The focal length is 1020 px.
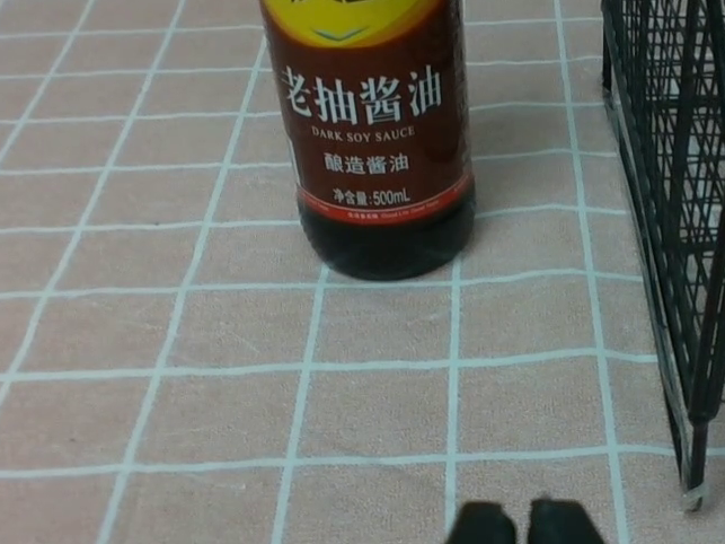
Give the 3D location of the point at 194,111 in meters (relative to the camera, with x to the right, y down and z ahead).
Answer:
(-0.074, -0.072, 0.475)

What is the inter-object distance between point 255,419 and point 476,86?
21.1cm

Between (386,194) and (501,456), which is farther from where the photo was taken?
(386,194)

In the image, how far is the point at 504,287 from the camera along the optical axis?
1.171 feet

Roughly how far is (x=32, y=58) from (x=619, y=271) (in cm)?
32.2

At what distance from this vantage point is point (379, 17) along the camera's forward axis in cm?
30.2

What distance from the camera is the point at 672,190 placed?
28.5cm

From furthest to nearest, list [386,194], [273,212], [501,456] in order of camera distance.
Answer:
[273,212] > [386,194] > [501,456]

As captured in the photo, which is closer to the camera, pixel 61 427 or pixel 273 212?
pixel 61 427

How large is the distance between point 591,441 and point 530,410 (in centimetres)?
2.2

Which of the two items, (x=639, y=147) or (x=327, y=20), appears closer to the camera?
(x=327, y=20)

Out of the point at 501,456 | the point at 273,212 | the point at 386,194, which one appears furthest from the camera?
the point at 273,212

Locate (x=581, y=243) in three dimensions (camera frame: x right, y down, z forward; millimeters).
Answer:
(80, -11, 370)

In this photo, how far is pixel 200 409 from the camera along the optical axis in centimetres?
33.1

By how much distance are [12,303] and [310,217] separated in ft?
0.367

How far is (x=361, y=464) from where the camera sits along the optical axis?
0.304 m

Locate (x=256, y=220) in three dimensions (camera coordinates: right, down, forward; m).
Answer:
(-0.041, -0.020, 0.406)

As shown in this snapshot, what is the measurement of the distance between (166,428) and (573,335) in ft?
0.438

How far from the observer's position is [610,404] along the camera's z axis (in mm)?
308

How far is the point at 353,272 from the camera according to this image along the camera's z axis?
36.7cm

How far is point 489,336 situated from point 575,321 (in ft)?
0.098

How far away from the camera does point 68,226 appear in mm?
416

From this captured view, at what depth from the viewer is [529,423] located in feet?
1.006
